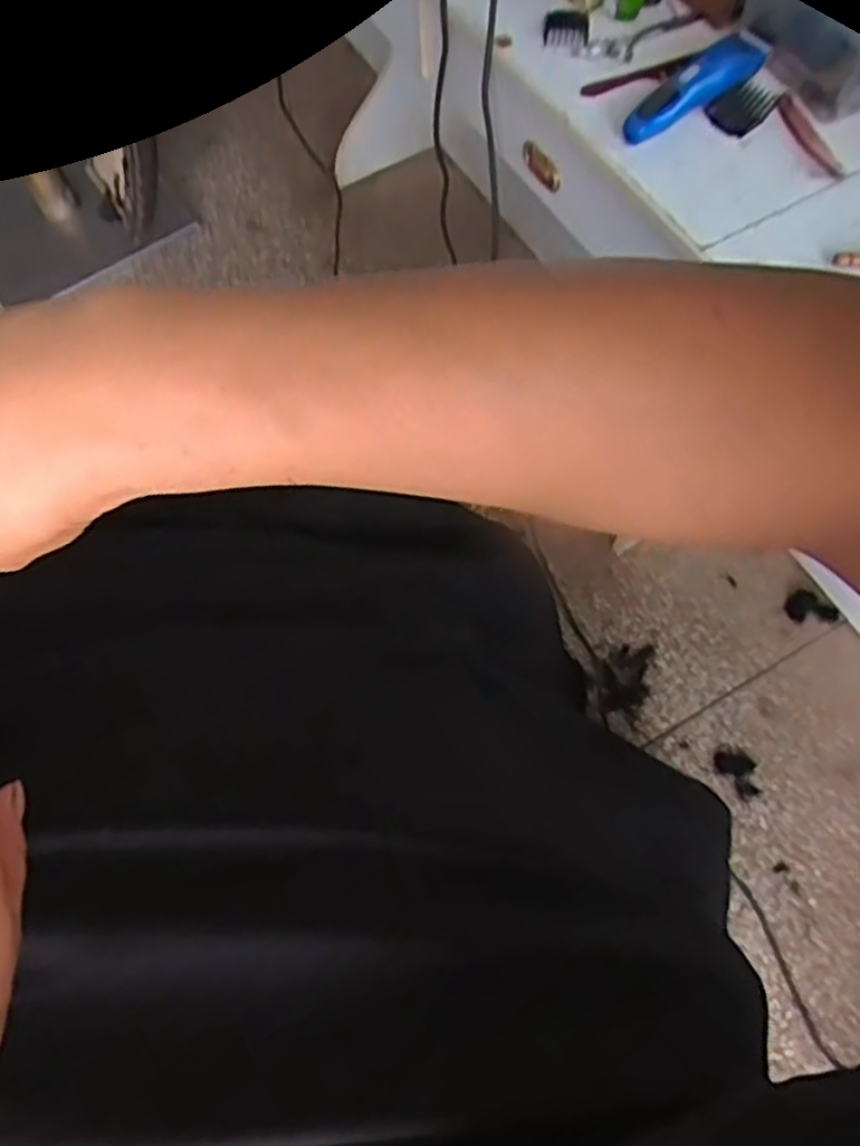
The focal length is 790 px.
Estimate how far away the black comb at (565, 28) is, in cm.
85.9
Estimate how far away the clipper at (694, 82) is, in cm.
78.2
